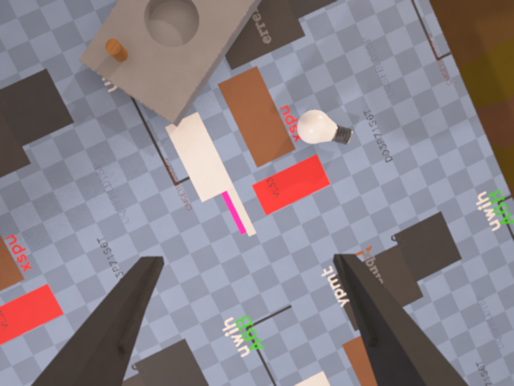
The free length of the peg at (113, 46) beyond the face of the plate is 1.0 cm.
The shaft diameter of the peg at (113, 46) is 1.0 cm.
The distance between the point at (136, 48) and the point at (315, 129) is 13.0 cm.
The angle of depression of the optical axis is 87 deg.
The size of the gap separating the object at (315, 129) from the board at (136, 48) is 7.0 cm.
